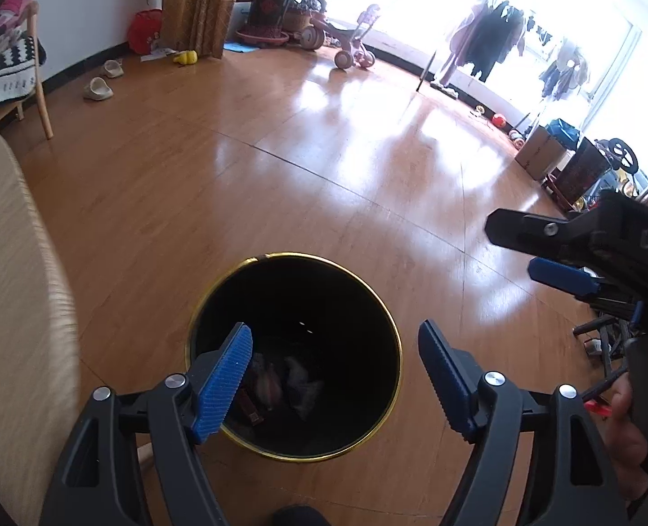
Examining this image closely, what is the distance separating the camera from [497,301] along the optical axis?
2.503 ft

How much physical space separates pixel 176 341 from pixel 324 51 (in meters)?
2.374

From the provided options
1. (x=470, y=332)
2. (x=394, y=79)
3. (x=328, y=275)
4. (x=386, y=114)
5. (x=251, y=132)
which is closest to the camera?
(x=328, y=275)

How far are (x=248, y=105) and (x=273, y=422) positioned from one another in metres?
1.111

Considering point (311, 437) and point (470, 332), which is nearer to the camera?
point (311, 437)

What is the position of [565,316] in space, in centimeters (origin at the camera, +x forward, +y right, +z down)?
(85.6, 107.0, 25.2)

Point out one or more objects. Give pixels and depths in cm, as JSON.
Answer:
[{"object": "wooden floor", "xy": [286, 165], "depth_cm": 82.2}, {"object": "black bin", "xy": [295, 354], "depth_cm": 47.1}]

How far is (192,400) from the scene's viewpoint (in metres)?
0.069

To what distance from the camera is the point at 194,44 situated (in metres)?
1.143

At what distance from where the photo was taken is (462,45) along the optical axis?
4.456ft

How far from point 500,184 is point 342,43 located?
1.484 meters

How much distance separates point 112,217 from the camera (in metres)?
0.550

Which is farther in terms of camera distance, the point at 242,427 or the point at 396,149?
the point at 396,149

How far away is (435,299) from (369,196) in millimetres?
378

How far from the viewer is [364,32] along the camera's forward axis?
1476 mm

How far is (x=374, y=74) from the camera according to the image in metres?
1.769

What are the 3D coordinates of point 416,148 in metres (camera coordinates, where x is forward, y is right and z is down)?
(1.168, 0.435, -0.538)

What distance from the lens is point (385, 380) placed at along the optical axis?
31.3 centimetres
